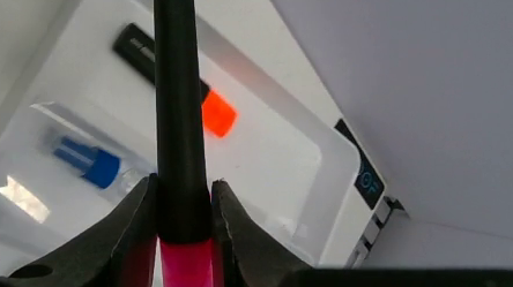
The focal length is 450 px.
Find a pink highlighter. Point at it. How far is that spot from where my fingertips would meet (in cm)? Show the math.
Where the fingertips would meet: pixel (185, 188), depth ≈ 14.9 cm
Pink highlighter: pixel (185, 209), depth ≈ 12.8 cm
Forward = object depth - fingertip depth = 12.8 - 14.9 = -2.1 cm
Right of the fingertips ≈ 0.1 cm
Down from the fingertips ≈ 0.3 cm
Total distance = √(forward² + right² + down²) = √((-2.1)² + 0.1² + 0.3²) = 2.1 cm
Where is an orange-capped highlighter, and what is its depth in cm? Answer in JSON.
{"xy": [133, 45], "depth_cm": 29.6}
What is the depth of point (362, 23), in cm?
34.7
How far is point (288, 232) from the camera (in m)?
0.40
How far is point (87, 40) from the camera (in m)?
0.29
